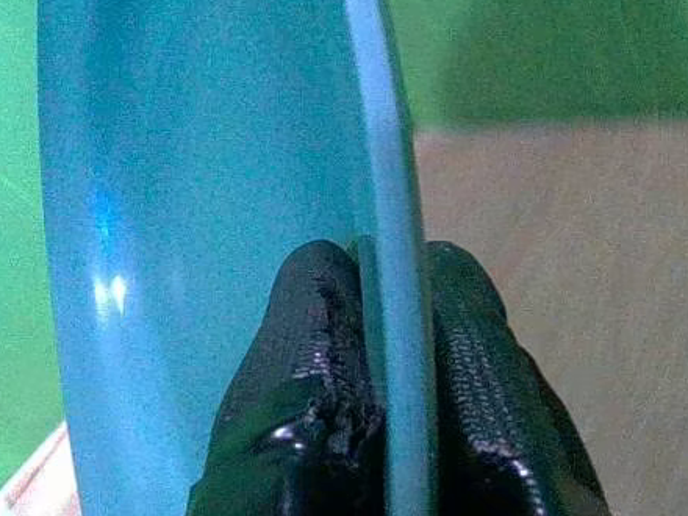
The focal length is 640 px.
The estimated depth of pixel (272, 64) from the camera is 4.3 in.
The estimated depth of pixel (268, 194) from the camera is 4.9 in.
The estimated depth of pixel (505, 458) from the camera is 2.4 in.
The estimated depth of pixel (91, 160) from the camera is 7.8 in.
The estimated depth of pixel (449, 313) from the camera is 2.9 in.
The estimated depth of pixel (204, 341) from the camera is 6.8 in.
